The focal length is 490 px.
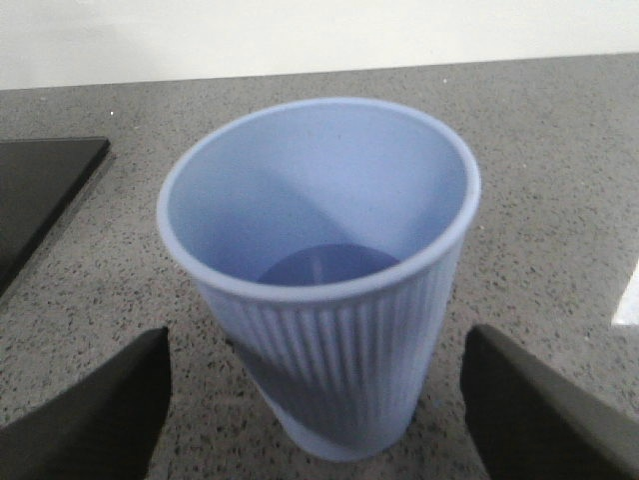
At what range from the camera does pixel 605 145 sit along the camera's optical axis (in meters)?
0.305

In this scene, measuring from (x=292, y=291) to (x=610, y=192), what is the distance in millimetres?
242

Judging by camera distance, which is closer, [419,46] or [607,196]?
[607,196]

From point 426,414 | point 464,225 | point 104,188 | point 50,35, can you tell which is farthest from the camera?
point 50,35

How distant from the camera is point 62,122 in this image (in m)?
0.402

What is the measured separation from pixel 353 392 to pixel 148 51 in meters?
0.386

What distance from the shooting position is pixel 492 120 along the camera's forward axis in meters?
0.339

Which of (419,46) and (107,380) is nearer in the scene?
(107,380)

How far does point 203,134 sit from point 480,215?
210 millimetres

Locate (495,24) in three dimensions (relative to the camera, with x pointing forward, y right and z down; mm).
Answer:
(383, 134, -159)

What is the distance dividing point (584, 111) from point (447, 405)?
0.245 m

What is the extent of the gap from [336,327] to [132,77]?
409mm

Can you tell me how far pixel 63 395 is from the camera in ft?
0.264

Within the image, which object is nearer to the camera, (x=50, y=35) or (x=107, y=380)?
(x=107, y=380)

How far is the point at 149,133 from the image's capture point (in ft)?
1.231

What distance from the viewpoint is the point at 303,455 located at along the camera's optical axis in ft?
0.595

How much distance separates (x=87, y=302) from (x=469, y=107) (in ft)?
0.912

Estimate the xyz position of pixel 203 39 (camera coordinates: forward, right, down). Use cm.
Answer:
(41.3, -10.1, -15.9)

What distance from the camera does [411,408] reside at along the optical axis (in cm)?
17.3

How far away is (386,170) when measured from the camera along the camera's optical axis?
0.162 meters

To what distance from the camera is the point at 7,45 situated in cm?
43.1

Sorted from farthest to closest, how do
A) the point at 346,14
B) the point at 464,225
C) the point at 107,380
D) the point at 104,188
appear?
the point at 346,14, the point at 104,188, the point at 464,225, the point at 107,380

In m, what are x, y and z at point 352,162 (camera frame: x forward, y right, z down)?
(0.166, 0.010, -0.023)
